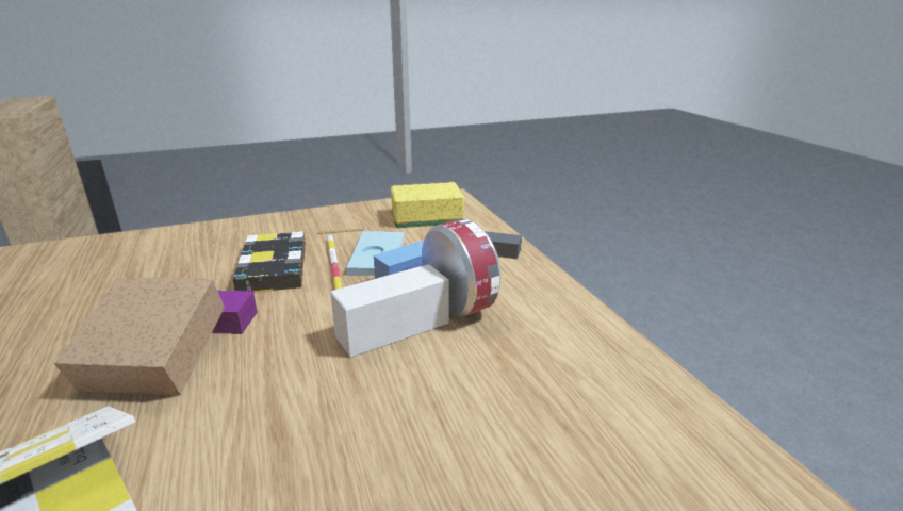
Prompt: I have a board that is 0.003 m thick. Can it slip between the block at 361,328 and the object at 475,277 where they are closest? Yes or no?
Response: yes

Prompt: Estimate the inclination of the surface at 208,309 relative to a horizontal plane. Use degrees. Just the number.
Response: 90

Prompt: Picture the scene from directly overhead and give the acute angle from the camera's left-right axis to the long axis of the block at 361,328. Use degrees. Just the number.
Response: 32

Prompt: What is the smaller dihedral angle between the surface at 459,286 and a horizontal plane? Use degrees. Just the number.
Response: 90

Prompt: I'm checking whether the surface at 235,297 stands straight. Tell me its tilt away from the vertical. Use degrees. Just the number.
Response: 90

